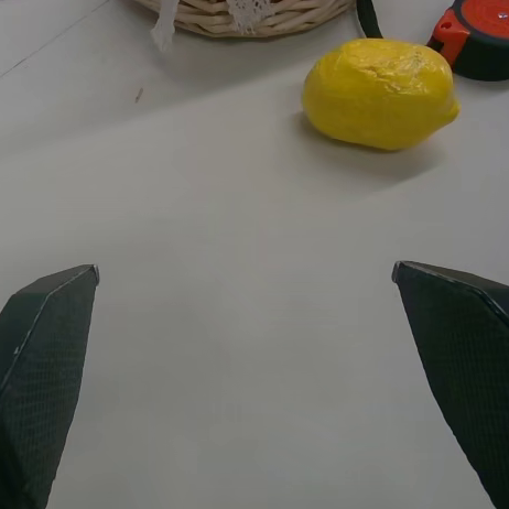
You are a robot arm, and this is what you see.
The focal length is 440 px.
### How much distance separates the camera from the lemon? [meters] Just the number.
0.211

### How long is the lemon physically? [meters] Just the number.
0.077

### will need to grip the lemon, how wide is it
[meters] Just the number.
0.053

